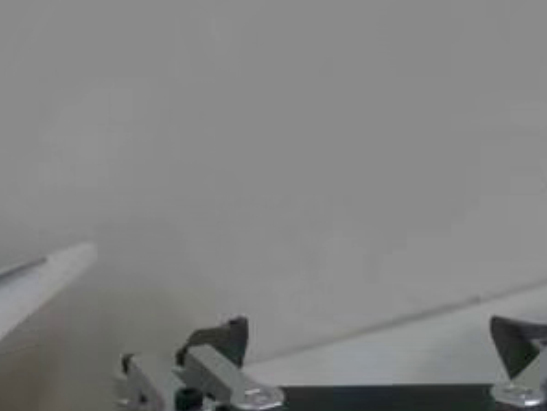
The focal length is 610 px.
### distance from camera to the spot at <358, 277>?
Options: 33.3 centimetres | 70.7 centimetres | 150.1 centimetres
70.7 centimetres

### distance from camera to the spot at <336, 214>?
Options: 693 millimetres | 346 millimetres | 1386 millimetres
693 millimetres

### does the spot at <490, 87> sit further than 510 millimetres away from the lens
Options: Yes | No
Yes

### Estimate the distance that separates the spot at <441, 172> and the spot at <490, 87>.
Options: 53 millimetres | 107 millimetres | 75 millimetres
107 millimetres

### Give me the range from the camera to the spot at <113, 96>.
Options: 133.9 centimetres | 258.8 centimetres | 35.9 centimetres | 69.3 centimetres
69.3 centimetres

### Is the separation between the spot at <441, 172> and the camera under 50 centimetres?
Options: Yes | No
No

